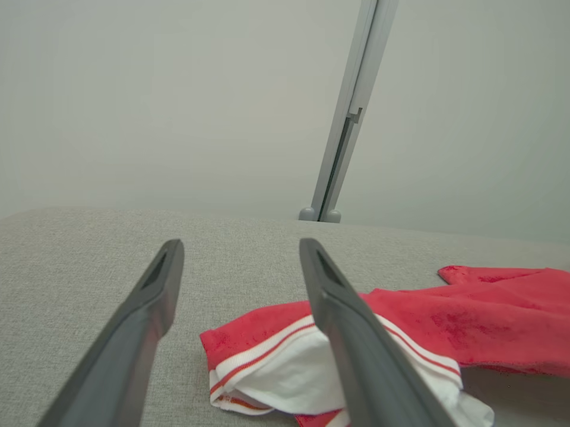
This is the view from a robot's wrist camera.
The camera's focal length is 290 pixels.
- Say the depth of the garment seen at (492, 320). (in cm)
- 22.9 centimeters
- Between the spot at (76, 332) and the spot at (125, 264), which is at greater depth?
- the spot at (125, 264)
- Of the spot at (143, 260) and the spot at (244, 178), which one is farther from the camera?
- the spot at (244, 178)
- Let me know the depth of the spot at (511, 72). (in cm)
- 70.4 centimeters
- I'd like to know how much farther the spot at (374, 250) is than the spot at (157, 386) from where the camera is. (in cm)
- 22.2 centimeters
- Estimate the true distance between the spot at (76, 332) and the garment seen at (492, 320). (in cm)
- 32.5 centimeters
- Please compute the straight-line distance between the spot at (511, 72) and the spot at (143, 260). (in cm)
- 86.0 centimeters
